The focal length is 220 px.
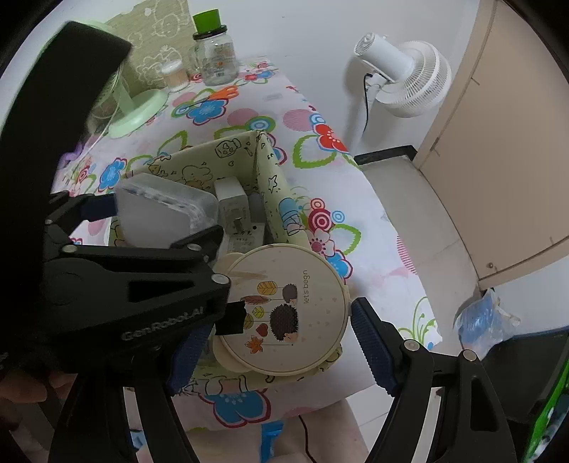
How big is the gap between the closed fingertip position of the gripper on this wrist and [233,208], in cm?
10.2

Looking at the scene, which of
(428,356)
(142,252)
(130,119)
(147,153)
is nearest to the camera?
(428,356)

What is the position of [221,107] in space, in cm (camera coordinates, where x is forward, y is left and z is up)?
(34.4, 11.6, 25.8)

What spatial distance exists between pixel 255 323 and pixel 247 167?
155 millimetres

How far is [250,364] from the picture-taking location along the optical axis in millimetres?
105

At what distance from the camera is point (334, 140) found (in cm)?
29.5

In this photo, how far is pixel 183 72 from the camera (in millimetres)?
365

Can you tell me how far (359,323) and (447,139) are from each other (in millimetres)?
1226

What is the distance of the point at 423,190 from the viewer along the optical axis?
1.084 meters

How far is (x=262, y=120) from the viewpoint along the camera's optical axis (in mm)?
318

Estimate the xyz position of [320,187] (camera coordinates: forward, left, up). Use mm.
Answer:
(264, -47, 70)

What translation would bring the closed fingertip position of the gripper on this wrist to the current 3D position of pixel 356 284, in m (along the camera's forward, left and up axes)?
(0.091, -0.077, -0.006)

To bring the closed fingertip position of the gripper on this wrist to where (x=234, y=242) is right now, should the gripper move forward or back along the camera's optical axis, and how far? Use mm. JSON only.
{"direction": "forward", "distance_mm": 82}

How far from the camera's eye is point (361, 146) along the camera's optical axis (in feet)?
3.296

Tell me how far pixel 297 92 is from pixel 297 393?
470 millimetres

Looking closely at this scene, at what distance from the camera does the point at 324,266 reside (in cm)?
11.8

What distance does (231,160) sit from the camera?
0.644 ft

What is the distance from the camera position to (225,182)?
0.206m

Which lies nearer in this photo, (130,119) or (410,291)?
(410,291)

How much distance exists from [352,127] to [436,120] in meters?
0.520

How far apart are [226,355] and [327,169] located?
0.247 metres

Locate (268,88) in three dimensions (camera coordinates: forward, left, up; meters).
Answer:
(0.358, 0.029, 0.310)

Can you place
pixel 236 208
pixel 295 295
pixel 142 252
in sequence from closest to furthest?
pixel 142 252 < pixel 295 295 < pixel 236 208

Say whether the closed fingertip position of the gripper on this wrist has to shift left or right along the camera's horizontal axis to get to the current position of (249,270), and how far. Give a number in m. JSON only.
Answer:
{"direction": "left", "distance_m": 0.020}

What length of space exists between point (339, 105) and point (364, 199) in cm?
66.4

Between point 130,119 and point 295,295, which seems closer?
point 295,295
